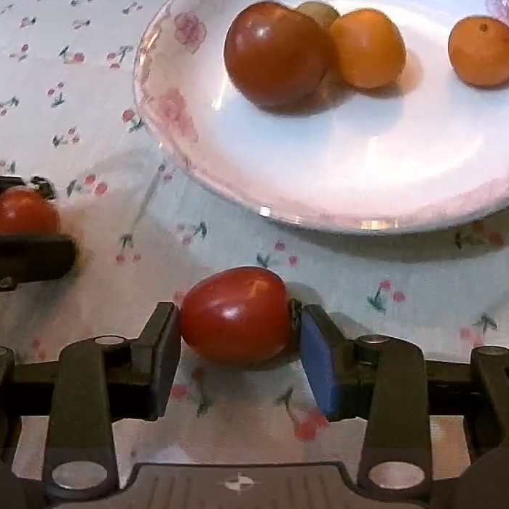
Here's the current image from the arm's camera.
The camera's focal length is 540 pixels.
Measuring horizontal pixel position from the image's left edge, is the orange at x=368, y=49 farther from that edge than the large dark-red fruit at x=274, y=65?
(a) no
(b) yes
b
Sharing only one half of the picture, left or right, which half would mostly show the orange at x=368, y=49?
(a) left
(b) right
b
